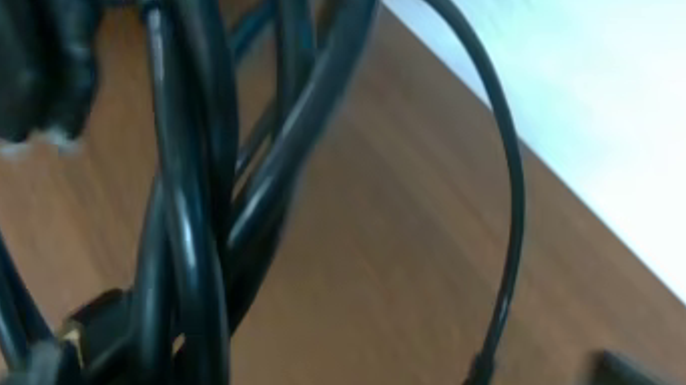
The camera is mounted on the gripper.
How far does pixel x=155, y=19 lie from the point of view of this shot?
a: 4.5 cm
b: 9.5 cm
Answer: b
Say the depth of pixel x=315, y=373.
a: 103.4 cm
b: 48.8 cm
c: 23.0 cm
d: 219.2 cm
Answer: b
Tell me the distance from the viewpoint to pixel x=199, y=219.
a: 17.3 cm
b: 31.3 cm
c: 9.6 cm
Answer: c
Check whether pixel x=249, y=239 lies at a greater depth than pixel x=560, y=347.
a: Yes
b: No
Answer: b
